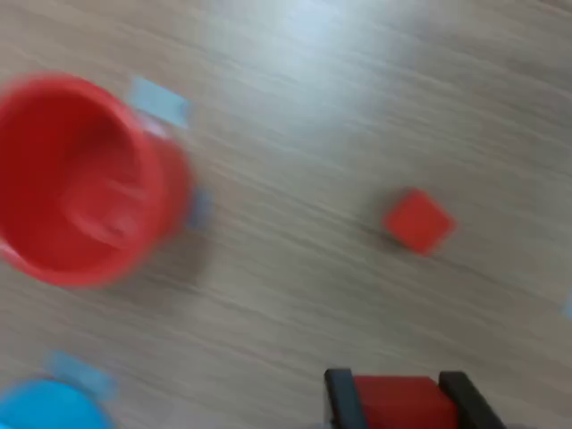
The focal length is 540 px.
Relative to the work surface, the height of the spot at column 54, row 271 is 2.8 inches.
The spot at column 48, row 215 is 1.3 inches above the work surface.
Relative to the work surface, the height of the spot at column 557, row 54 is 0.0 inches.
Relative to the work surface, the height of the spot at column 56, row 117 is 1.8 inches.
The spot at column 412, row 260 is 0.0 inches above the work surface.
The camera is 12.1 inches above the work surface.
